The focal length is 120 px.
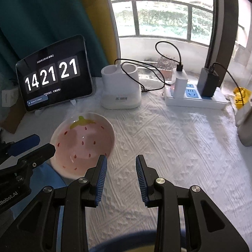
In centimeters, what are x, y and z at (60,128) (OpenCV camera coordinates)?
(-12.1, 0.4, 20.0)

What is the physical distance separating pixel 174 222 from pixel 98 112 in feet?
0.868

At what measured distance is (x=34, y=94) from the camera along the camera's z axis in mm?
267

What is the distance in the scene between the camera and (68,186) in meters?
0.067

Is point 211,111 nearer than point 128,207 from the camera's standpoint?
No

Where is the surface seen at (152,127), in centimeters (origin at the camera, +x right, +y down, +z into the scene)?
(5.5, 0.3, 24.1)

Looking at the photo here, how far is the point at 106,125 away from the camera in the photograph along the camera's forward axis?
0.201 meters

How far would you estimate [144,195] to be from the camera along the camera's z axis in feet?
0.235

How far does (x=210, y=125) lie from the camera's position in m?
0.224

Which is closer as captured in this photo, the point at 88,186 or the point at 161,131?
the point at 88,186

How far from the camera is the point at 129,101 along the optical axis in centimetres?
27.4

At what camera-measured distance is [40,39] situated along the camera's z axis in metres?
0.220

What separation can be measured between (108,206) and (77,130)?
14.8cm

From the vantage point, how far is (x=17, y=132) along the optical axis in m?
0.267

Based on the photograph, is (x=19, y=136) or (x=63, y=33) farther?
(x=19, y=136)

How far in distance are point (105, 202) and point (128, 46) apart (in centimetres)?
154.3

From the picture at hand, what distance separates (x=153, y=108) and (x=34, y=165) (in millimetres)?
252
